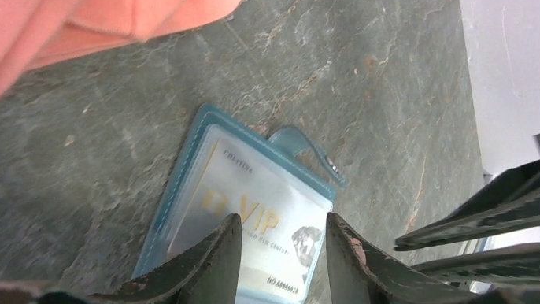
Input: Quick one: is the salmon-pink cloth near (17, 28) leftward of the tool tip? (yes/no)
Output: Yes
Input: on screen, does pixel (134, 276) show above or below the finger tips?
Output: Below
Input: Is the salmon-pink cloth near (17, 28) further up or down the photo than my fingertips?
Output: Up
